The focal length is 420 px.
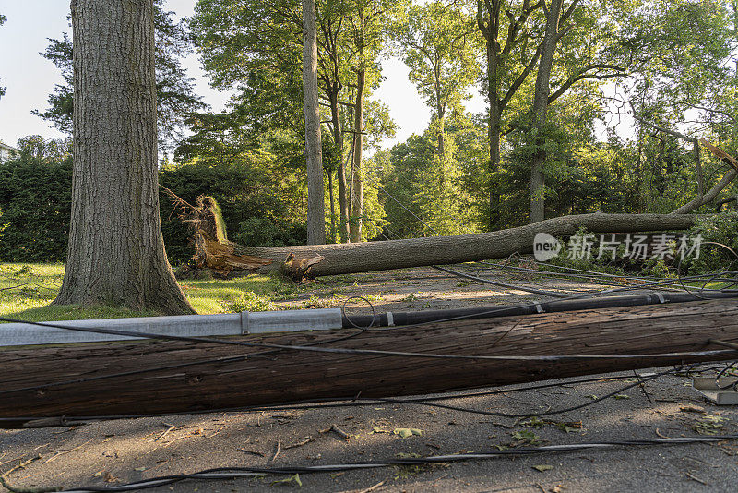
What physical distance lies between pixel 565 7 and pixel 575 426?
63.3 feet

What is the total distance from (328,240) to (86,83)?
12.2 metres

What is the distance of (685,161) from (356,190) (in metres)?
12.4

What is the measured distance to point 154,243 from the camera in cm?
477

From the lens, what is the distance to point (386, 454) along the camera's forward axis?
2.47 metres

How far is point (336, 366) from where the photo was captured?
233cm

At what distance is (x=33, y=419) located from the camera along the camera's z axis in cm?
210

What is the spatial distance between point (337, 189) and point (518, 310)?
76.8 feet

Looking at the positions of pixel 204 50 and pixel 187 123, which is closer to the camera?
pixel 204 50

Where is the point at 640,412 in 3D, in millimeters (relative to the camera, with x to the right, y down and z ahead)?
(1917, 1169, 2992)

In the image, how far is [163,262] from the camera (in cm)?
488

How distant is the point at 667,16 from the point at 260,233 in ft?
55.1

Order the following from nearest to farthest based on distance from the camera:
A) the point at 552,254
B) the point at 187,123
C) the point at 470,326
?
the point at 470,326 → the point at 552,254 → the point at 187,123

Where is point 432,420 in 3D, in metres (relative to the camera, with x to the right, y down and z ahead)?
(0.44, 1.21, 2.96)

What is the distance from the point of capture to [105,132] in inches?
181

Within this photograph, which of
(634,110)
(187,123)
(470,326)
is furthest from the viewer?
(187,123)

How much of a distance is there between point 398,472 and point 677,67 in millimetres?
18766

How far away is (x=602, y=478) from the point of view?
7.06 feet

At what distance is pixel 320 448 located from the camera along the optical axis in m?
2.57

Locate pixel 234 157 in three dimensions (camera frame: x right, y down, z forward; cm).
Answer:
(-733, -486, 2314)

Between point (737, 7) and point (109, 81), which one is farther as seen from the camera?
point (737, 7)

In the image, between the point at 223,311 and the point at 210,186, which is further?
the point at 210,186

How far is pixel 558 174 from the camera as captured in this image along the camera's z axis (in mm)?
14617
